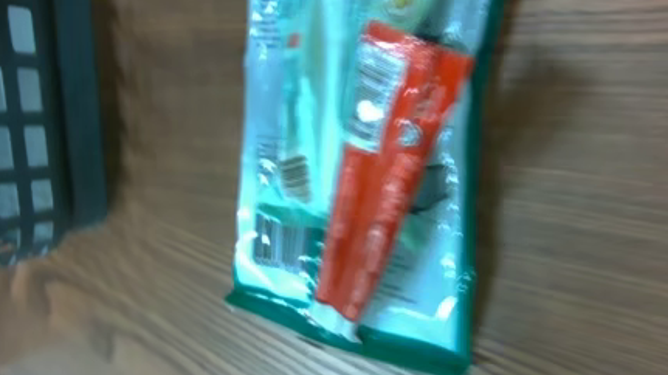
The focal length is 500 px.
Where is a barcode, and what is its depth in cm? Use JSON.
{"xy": [380, 65], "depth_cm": 14.8}
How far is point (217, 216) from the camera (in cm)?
31.3
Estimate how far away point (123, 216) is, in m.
0.38
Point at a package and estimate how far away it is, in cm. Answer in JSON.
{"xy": [315, 6], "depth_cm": 17.8}
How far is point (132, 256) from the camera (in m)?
0.39
